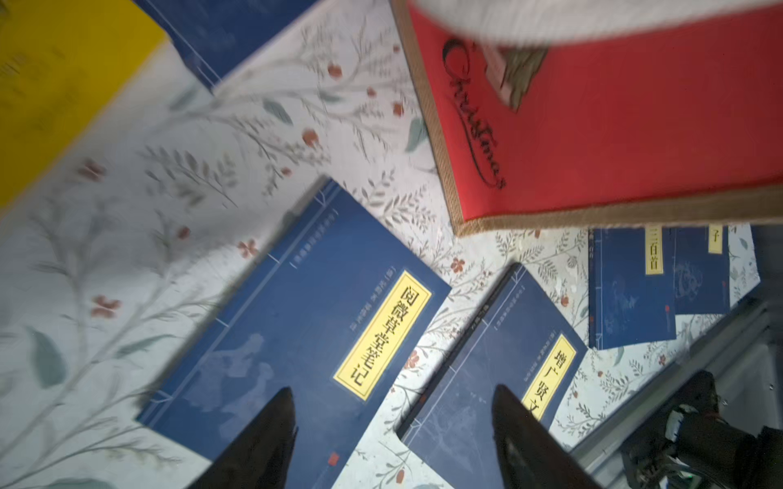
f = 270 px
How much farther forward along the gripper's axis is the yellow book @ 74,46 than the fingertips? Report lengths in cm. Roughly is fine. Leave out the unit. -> 11
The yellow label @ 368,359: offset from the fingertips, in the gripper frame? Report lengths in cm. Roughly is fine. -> left: 2, down: 8 and forward: 9
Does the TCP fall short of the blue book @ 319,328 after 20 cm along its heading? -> Nope
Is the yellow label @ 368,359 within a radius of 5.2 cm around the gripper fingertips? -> Nope
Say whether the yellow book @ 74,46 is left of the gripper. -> Yep
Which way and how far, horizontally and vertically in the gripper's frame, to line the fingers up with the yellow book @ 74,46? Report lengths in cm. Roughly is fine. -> left: 17 and up: 11
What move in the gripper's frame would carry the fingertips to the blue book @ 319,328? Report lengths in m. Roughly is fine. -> left: 0.05, down: 0.05 and forward: 0.09
